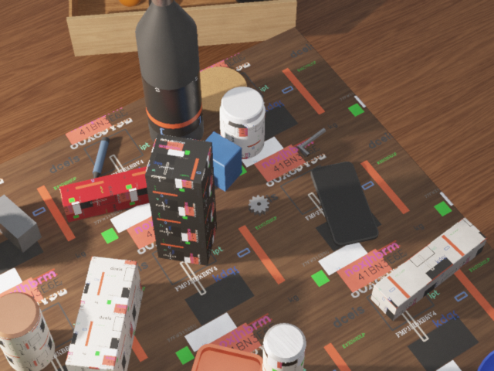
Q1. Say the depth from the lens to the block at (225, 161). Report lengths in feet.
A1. 4.6

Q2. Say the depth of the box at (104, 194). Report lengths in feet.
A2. 4.5

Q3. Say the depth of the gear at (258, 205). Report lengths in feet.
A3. 4.6

